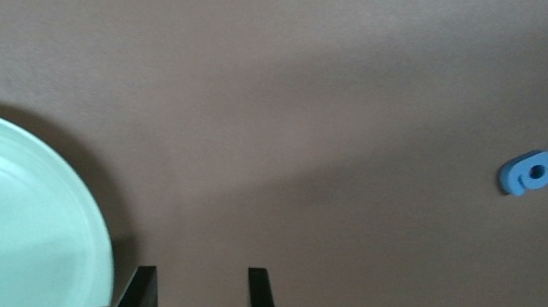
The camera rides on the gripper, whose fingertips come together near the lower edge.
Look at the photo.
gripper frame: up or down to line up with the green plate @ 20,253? down
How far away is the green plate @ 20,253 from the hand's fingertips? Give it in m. around 0.171 meters
